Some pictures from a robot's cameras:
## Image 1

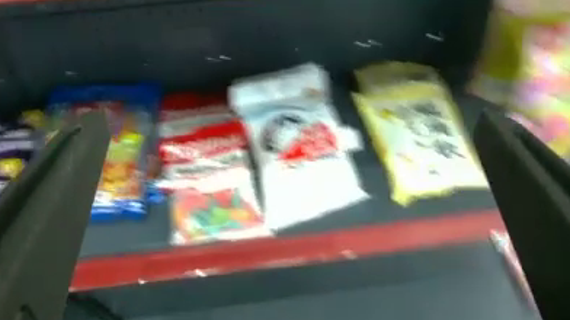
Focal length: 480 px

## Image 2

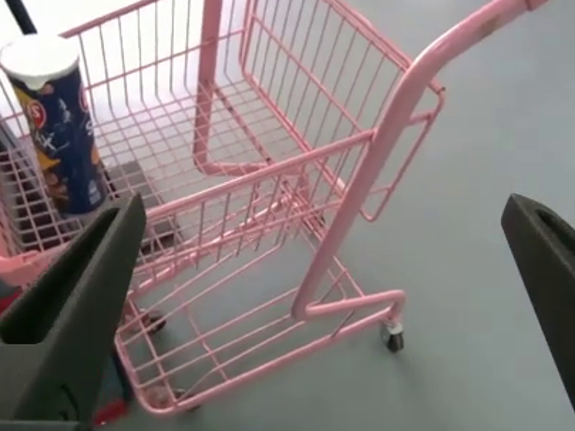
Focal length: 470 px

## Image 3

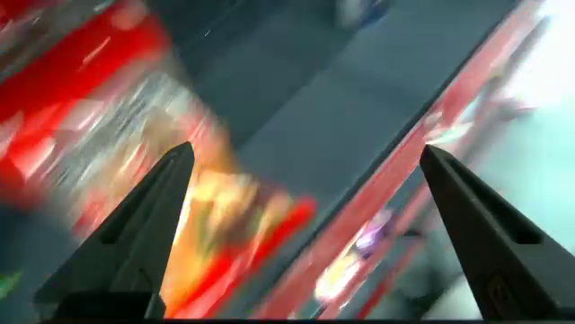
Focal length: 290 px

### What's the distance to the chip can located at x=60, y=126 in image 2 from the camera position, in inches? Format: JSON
{"result_in": 18.5}

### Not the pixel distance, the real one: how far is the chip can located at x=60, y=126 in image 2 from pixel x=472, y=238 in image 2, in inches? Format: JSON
{"result_in": 45.5}

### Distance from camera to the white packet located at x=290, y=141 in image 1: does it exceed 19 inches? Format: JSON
{"result": true}

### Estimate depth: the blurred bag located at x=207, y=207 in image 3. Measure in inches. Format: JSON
{"result_in": 9.1}

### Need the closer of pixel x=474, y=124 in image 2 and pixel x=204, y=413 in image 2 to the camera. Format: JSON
{"result": "pixel x=204, y=413 in image 2"}

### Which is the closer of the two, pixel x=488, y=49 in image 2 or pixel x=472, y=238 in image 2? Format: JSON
{"result": "pixel x=472, y=238 in image 2"}

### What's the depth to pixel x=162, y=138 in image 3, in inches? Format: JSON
{"result_in": 9.4}

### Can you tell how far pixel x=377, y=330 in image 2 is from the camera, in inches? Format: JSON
{"result_in": 45.8}

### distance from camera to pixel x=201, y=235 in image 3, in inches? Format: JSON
{"result_in": 9.1}

